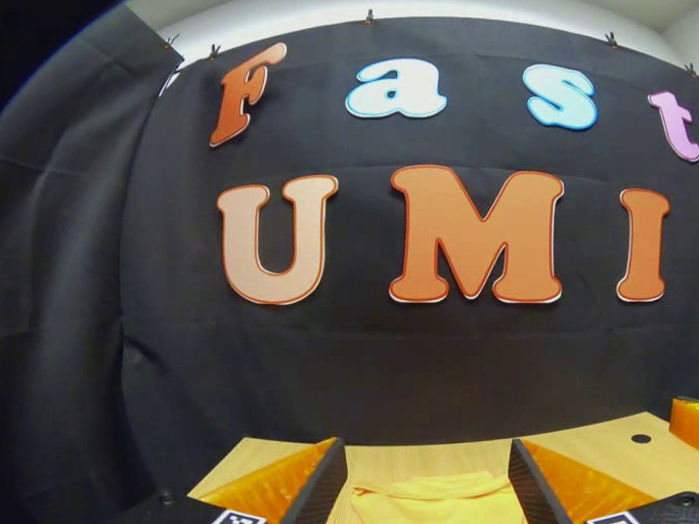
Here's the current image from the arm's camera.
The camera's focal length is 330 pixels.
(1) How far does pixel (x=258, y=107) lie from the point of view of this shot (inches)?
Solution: Approximately 31.6 in.
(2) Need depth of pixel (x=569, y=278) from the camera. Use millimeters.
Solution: The camera is 619 mm from pixel (x=569, y=278).
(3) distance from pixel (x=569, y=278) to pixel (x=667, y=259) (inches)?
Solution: Straight line: 13.1 in.
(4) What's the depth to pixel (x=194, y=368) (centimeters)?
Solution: It's 73.8 cm away.
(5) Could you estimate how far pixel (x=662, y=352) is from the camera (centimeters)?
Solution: 54.8 cm or so.
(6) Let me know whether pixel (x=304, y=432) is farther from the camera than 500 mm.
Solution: Yes.
